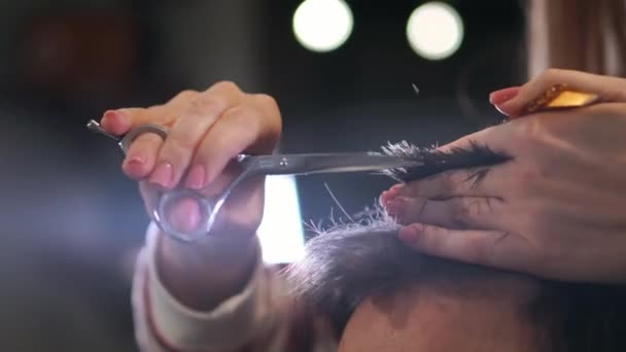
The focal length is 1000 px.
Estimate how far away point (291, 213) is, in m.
0.613
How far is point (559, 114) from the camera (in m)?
0.455
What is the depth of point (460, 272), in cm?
48.3
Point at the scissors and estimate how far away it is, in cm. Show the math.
Location: (247, 172)
Edges: (90, 129), (420, 163)
Size in the image = √((420 − 90)² + (163 − 129)²) = 332 px
Actual size ≈ 16.5 cm
Depth = focal length × actual size ÷ size in the image = 1000 × 16.5 ÷ 332 = 49.7 cm
